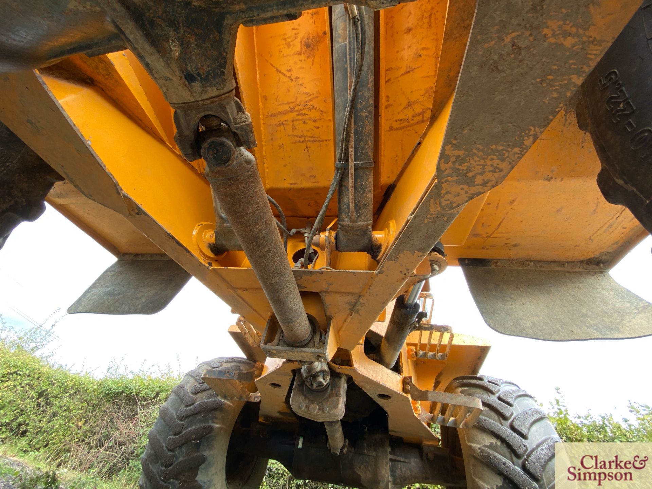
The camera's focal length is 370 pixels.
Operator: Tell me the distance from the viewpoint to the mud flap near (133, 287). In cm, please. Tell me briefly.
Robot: Depth: 177 centimetres.
